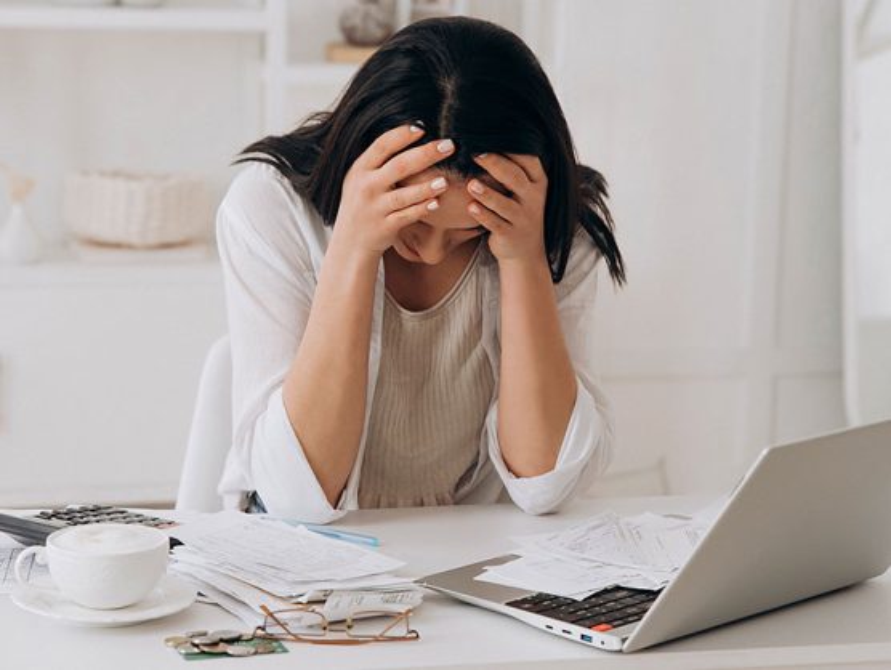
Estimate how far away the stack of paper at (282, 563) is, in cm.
207.0
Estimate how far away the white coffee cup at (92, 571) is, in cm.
195.0
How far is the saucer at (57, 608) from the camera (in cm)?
196.6
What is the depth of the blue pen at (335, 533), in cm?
223.4
